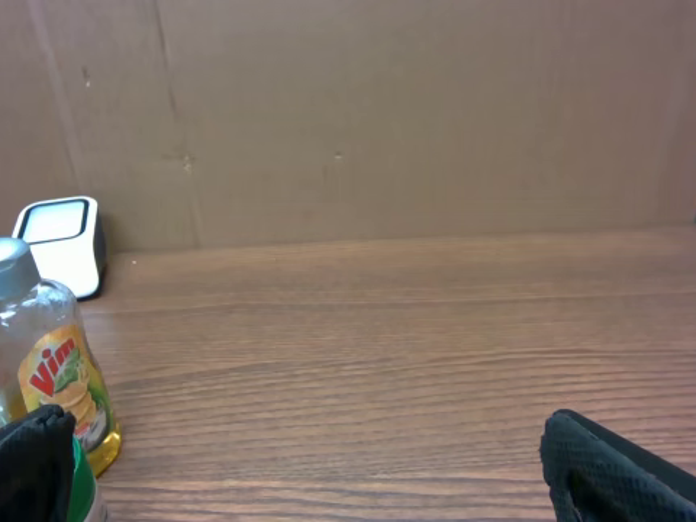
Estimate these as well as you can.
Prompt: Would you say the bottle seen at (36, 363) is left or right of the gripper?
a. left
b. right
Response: a. left

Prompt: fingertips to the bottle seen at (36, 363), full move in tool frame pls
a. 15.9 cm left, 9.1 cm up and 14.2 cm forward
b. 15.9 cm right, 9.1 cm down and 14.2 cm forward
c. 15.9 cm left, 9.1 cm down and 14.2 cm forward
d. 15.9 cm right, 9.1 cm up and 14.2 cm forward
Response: c. 15.9 cm left, 9.1 cm down and 14.2 cm forward

